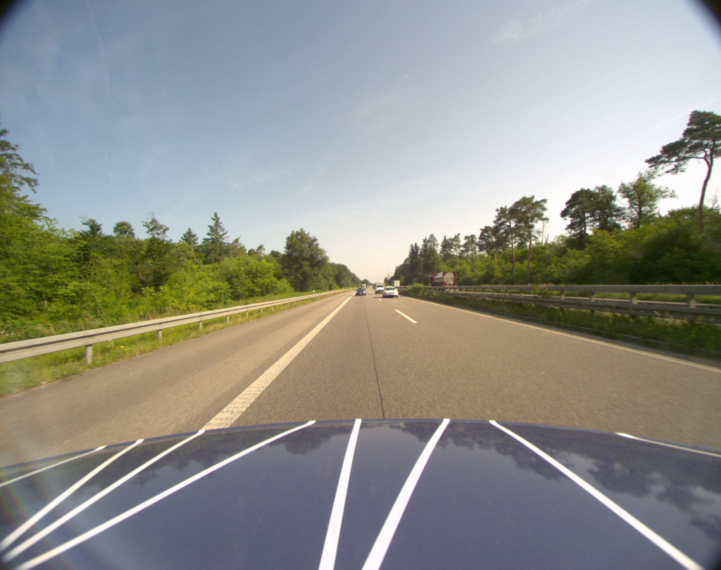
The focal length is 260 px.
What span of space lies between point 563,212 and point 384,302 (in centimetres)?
5013

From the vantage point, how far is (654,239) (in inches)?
1181

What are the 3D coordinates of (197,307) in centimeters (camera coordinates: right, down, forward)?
(-1131, 156, 1793)

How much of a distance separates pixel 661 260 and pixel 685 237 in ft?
11.0

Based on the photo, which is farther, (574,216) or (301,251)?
(301,251)

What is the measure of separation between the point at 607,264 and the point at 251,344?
150 feet

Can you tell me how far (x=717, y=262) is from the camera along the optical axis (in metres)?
23.1

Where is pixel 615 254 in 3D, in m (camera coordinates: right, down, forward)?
(33.13, -4.00, 34.29)

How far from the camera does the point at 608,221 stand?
52.5m

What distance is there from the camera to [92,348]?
563 cm

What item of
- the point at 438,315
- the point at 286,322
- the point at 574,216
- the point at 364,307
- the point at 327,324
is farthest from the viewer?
the point at 574,216

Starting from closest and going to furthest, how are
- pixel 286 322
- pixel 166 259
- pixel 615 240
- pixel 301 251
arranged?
pixel 286 322
pixel 615 240
pixel 166 259
pixel 301 251

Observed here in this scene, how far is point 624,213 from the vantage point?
50448mm

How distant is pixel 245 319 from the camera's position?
13073 millimetres

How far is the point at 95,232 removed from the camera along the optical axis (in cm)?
3662

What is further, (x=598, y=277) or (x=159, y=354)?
(x=598, y=277)

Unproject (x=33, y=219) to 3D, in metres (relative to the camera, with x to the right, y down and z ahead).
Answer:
(-26.74, -5.33, 21.15)

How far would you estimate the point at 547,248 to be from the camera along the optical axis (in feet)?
232

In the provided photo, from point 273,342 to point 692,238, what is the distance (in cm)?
3940

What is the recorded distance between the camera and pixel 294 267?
216ft

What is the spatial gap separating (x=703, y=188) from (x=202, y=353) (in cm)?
5097

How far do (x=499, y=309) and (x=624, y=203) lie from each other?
202ft

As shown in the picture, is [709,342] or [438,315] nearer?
[709,342]
